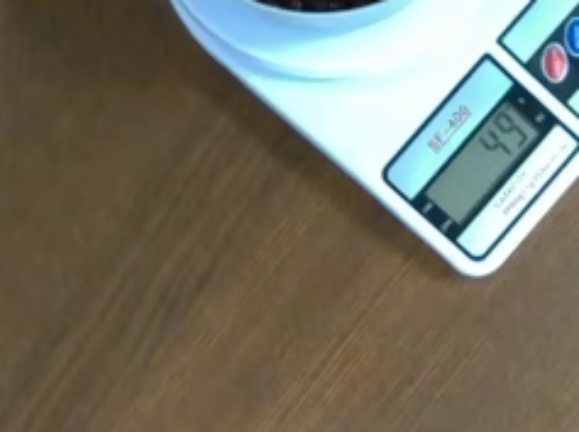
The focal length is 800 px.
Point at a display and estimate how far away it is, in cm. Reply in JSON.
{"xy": [504, 137], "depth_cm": 32.9}
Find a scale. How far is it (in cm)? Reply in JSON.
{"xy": [462, 101], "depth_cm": 32.6}
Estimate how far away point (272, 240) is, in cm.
34.7
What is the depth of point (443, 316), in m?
0.344
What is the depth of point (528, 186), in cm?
33.0
